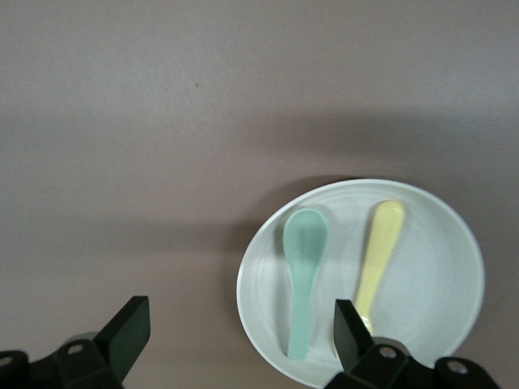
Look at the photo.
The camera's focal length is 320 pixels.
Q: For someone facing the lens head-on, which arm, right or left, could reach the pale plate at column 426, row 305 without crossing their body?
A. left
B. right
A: A
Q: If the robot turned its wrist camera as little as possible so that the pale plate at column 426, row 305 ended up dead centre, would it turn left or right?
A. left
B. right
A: B
